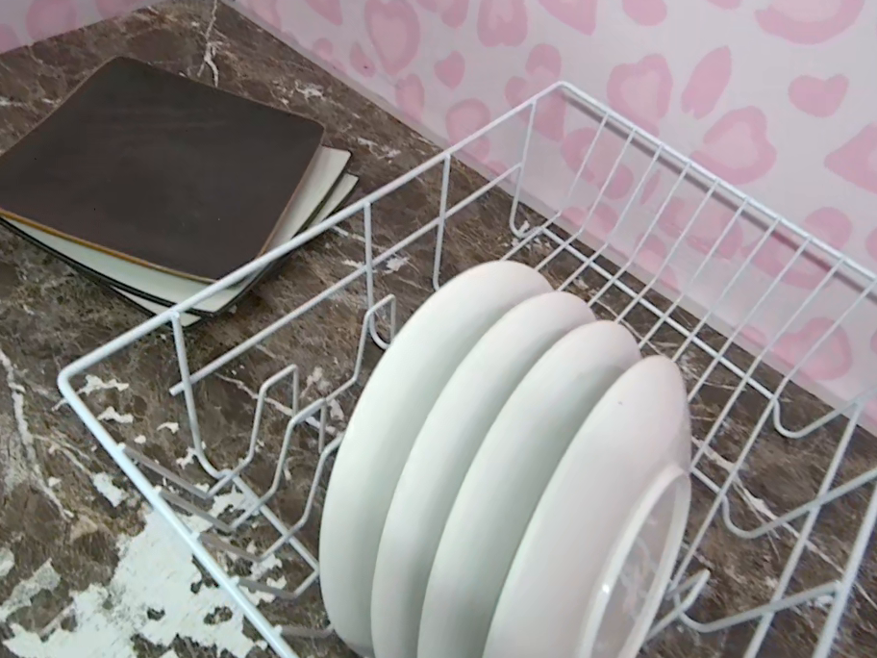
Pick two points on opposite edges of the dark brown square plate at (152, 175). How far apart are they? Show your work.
True size ≈ 20.3 cm
Opposite edges: (36, 126), (284, 212)
Size in pixels = √((284 - 36)² + (212 - 126)²) = 262 px
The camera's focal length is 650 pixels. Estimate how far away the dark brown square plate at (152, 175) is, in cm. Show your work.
Depth = focal length · true size / size in pixels = 650 · 20.3 / 262 = 50.4 cm
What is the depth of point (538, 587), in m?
0.233
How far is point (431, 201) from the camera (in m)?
0.604
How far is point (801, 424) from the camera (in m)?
0.525
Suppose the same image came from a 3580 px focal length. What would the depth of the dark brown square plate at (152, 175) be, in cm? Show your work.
Depth = focal length · true size / size in pixels = 3580 · 20.3 / 262 = 277.4 cm
